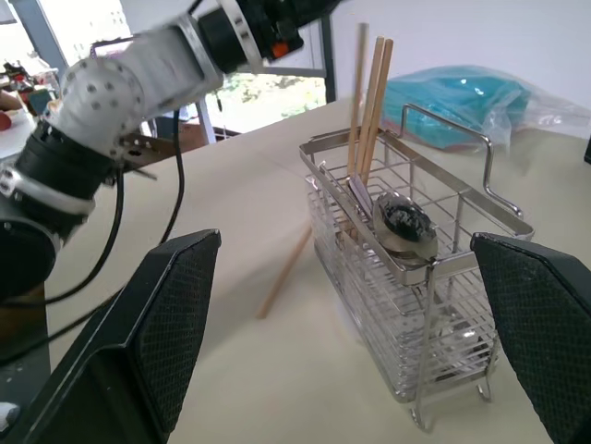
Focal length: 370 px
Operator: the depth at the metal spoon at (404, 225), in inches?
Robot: 7.4 inches
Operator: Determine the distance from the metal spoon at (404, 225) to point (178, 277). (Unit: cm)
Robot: 14.2 centimetres
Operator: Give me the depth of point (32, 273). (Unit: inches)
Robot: 9.6 inches
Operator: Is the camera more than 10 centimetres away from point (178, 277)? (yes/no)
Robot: No
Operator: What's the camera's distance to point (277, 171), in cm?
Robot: 62.8 centimetres
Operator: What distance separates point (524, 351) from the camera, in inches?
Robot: 3.0 inches
